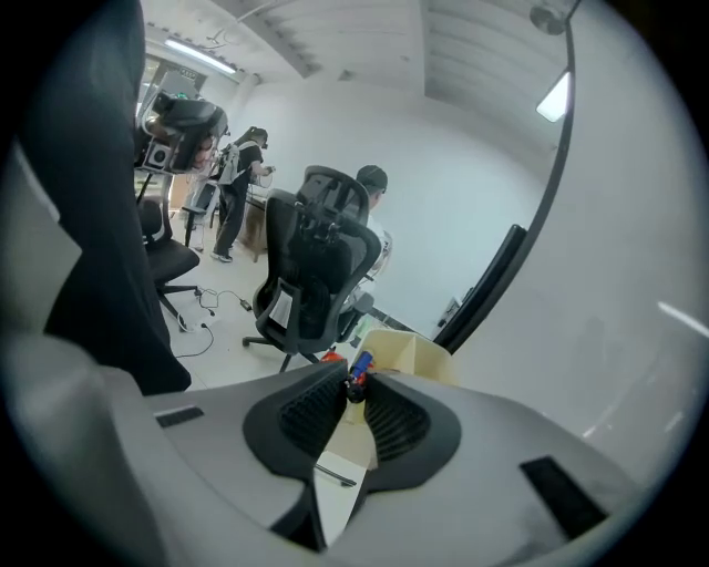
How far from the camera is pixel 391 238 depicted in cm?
180.0

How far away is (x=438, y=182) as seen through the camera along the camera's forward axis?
1.546 meters

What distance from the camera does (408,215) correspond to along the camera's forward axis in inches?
68.13

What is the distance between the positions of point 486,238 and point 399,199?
3.467 ft

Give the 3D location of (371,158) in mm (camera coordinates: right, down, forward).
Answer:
(181, -1383, 1681)

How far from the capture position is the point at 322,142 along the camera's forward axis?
1776 millimetres

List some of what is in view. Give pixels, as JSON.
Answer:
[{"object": "cream tray", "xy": [420, 351]}, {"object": "whiteboard", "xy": [632, 366]}, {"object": "blue marker", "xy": [362, 366]}]

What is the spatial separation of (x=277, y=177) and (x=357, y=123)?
1.318m

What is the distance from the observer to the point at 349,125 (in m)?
1.635

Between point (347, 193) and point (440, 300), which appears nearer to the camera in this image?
point (347, 193)

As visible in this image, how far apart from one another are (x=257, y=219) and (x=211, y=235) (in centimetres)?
94.3

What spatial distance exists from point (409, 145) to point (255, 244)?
2.310 meters

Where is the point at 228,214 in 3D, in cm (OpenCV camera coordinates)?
(-139.8, -71.3, 151.6)

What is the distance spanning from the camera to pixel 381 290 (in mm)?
2024

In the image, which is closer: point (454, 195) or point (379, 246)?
point (379, 246)

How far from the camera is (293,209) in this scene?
565 mm

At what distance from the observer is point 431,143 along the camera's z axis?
4.754 ft
